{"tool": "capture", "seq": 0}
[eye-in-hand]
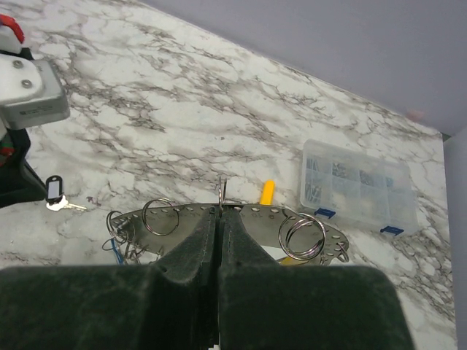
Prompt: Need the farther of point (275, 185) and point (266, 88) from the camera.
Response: Point (266, 88)

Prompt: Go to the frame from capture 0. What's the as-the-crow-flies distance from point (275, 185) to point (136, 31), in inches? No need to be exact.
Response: Around 19 inches

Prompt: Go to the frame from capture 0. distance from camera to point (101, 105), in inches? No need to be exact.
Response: Around 20 inches

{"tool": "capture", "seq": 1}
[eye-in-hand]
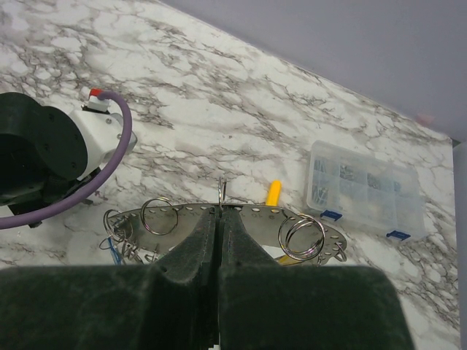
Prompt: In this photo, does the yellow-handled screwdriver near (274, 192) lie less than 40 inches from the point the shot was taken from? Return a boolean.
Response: True

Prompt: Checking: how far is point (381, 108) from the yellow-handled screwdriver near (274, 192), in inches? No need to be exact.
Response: Around 15 inches

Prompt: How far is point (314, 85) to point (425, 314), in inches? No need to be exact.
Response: Around 19 inches

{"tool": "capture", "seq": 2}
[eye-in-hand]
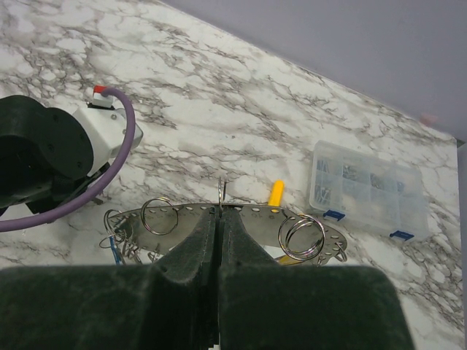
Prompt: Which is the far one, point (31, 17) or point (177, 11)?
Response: Point (177, 11)

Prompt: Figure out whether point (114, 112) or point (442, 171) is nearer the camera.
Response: Point (114, 112)

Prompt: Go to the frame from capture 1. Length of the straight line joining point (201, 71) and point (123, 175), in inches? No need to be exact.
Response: Around 11 inches

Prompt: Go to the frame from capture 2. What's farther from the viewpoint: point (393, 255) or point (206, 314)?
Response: Point (393, 255)

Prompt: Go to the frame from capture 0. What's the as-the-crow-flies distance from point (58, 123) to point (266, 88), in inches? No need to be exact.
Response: Around 16 inches

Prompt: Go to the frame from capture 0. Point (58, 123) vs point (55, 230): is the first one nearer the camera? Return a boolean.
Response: False

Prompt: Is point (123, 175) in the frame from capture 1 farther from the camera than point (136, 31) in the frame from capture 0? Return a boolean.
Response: False

